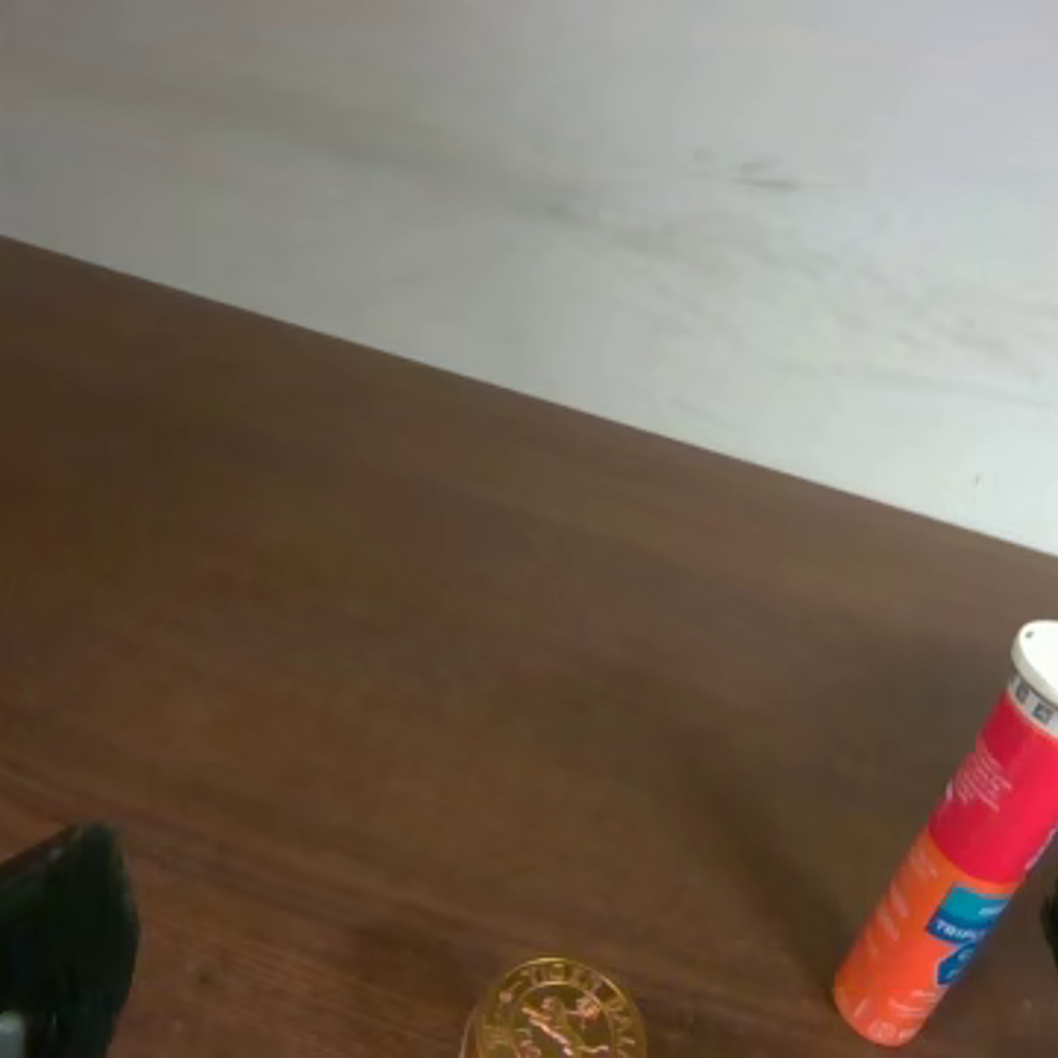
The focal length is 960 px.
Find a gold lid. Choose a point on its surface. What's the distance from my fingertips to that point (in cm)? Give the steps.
Where the fingertips would meet: pixel (594, 868), depth: about 9.5 cm
Gold lid: pixel (556, 1012), depth: about 26.1 cm
Ahead = object depth - fingertip depth = 26.1 - 9.5 = 16.6 cm
Right of the fingertips: about -1.2 cm
Down from the fingertips: about 9.9 cm
Distance = sqrt(ahead^2 + right^2 + down^2) = sqrt(16.6^2 + (-1.2)^2 + 9.9^2) = 19.4 cm
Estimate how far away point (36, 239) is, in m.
0.665
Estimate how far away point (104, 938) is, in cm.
9.0
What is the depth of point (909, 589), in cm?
52.7
